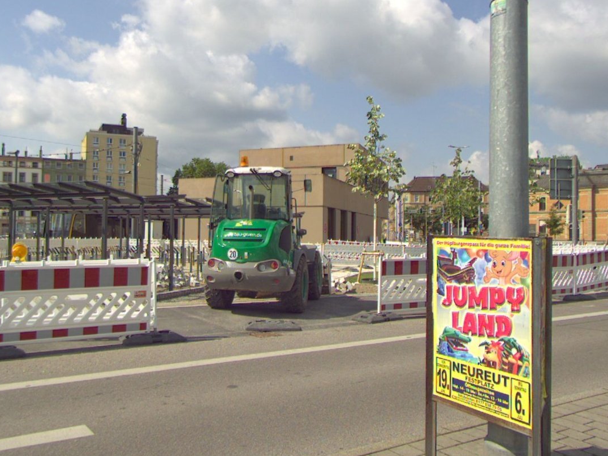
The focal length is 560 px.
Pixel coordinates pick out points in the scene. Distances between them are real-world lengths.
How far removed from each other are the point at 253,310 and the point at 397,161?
10346 mm

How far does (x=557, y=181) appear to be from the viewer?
119 feet

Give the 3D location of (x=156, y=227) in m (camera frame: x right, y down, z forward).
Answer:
(-8.24, -0.03, 30.32)

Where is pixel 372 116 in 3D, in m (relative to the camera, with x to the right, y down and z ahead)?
(2.24, -3.62, 19.17)

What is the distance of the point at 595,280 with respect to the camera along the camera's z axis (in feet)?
50.4

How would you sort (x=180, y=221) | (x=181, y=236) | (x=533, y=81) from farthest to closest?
(x=180, y=221) → (x=181, y=236) → (x=533, y=81)

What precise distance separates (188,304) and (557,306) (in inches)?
287

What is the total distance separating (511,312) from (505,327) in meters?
1.95

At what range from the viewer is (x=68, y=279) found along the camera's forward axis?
6924 millimetres

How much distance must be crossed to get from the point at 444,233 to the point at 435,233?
0.18 ft

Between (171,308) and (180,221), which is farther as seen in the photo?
(180,221)

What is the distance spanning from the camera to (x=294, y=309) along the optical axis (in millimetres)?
10613

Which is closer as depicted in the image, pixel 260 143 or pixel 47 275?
pixel 47 275

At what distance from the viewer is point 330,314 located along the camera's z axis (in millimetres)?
10118

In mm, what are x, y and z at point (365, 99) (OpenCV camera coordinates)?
(1998, -4114, 19013)

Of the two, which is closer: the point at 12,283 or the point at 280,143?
the point at 12,283

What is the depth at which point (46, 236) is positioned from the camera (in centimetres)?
2384

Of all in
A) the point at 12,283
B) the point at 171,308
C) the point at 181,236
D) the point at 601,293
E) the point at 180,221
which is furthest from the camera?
the point at 180,221

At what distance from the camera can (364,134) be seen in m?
19.1

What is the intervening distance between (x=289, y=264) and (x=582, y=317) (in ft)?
16.6

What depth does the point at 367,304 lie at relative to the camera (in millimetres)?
11458

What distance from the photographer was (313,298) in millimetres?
12152

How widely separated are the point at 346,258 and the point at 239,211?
58.6 feet
